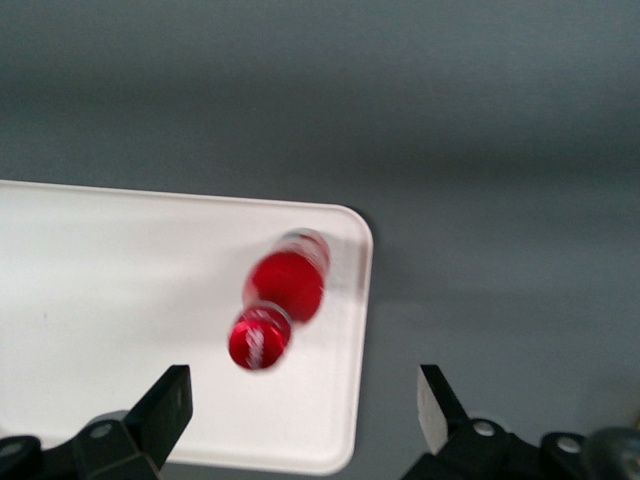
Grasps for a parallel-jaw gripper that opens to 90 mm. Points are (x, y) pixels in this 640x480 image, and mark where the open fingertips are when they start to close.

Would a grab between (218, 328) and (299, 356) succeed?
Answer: Yes

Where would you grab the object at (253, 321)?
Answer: [[224, 304], [309, 341]]

